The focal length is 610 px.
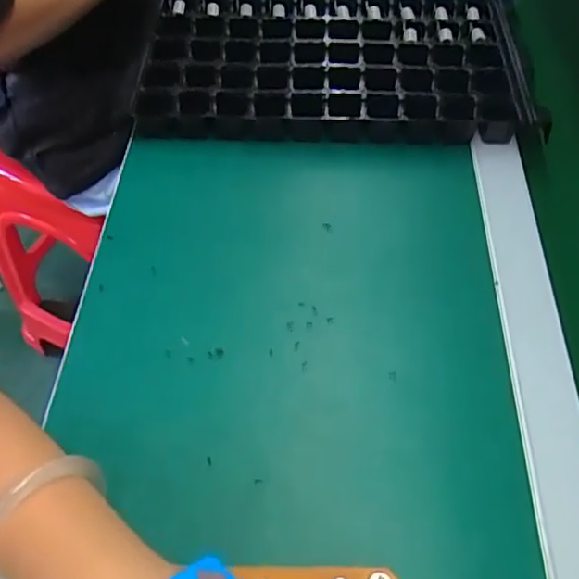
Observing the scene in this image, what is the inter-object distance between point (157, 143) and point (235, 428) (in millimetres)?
264

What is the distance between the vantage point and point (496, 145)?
0.528m

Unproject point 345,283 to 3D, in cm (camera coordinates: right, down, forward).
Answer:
(4.0, -0.5, 44.1)

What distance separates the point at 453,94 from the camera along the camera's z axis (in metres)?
0.524

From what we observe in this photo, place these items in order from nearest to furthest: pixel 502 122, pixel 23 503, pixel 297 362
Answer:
pixel 23 503, pixel 297 362, pixel 502 122

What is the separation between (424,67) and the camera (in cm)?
54.6

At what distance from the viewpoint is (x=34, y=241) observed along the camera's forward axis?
45.32 inches

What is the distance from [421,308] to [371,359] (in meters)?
0.054

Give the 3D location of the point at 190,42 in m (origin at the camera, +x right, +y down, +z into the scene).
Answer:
(-0.093, -0.233, 0.572)

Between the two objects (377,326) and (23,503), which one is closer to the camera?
(23,503)

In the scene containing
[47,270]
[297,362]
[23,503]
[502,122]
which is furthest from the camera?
[47,270]

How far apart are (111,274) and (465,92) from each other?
332mm

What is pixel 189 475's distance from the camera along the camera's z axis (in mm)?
374

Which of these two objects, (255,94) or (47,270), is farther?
(47,270)

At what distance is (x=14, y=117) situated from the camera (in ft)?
2.306

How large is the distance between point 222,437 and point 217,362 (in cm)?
5.1

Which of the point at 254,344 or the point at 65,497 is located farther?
the point at 254,344

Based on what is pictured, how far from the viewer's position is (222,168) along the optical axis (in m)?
0.517

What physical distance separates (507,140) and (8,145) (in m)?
0.565

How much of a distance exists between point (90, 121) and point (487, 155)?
0.437m

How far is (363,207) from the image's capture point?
1.564ft

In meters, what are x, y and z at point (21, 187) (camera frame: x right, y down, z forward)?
(-0.364, -0.139, 0.840)

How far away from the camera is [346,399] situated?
1.311ft
